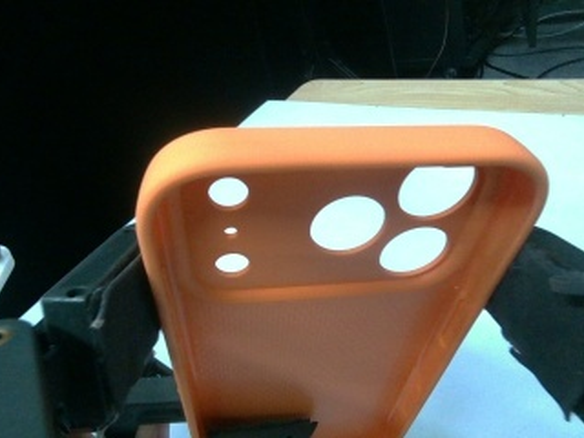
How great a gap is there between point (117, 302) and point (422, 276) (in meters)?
0.063

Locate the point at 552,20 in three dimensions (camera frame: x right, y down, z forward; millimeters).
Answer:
(1110, -846, 1697)

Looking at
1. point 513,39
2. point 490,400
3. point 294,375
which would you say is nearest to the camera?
point 294,375

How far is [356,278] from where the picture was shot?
89 mm

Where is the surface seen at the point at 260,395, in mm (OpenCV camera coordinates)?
(-9, 51, 115)

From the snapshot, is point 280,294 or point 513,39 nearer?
point 280,294

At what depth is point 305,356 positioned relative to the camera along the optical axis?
101 mm

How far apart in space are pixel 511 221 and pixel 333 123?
44.5 centimetres

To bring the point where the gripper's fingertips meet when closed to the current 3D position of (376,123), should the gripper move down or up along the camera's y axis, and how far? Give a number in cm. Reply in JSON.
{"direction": "up", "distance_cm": 11.9}

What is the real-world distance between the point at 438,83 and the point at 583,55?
1358 millimetres

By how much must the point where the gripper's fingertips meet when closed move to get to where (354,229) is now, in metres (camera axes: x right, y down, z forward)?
(0.049, 0.003, 0.243)

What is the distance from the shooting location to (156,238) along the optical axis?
6.9 cm

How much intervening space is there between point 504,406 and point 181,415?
0.176 metres

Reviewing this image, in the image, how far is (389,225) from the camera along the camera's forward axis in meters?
0.081

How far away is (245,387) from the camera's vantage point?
11.0cm

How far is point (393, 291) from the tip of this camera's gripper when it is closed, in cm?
2.9

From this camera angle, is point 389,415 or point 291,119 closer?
point 389,415

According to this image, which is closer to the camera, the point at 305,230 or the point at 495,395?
the point at 305,230

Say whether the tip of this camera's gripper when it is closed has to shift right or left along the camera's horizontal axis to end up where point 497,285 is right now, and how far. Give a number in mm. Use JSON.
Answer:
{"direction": "right", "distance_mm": 37}

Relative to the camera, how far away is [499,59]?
5.385 feet

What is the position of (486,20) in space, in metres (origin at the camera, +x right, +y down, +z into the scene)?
(0.786, -0.802, 1.604)

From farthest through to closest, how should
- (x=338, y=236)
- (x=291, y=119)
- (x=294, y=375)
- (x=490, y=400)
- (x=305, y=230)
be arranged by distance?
(x=291, y=119), (x=338, y=236), (x=490, y=400), (x=294, y=375), (x=305, y=230)

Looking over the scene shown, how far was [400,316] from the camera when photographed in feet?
0.314

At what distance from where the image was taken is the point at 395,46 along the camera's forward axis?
1568 mm

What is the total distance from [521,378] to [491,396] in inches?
0.78

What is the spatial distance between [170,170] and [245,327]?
0.045m

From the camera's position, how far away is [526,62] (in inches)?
61.13
